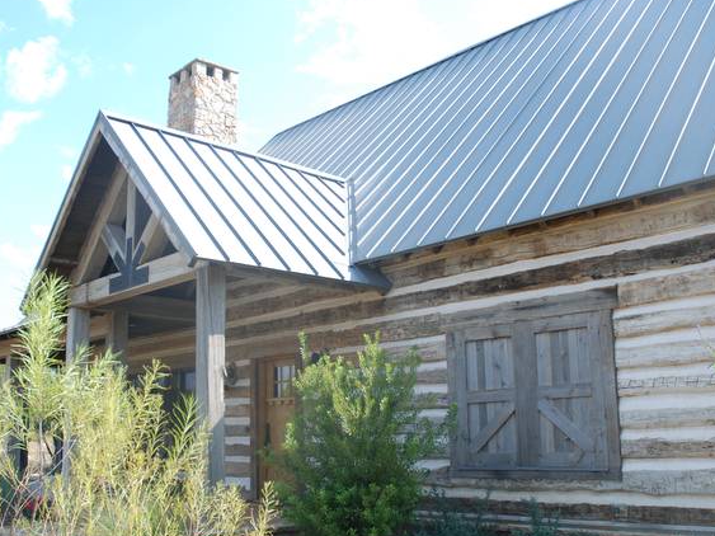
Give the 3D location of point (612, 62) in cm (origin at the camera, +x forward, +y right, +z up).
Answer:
(1045, 323, 259)

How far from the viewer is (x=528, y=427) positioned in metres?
8.49

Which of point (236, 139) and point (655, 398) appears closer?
point (655, 398)

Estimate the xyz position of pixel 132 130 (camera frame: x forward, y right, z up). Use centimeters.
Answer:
(1001, -276, 169)

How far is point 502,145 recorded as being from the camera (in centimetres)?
1038

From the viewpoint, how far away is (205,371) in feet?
27.0

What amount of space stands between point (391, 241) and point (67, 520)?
6047 mm

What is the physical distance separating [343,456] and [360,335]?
2.65m

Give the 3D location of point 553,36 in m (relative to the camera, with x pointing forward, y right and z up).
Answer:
(12.81, 3.03, 3.59)

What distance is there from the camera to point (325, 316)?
11.0m

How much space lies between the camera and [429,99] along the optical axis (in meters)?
14.0

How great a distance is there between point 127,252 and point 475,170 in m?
4.44

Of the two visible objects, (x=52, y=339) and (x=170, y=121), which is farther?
(x=170, y=121)

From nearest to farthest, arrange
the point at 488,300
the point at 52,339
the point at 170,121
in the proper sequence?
the point at 52,339, the point at 488,300, the point at 170,121

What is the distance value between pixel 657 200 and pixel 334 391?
11.9ft

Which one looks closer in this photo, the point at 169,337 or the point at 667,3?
the point at 667,3

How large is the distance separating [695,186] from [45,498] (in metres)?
6.11

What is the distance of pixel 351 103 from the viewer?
17.1 metres

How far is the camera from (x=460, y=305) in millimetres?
9374

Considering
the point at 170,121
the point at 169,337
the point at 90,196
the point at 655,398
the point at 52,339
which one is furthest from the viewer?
the point at 170,121

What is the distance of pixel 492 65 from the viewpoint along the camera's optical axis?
13.5 m

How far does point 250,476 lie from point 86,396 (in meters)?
7.47

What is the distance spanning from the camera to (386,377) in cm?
833
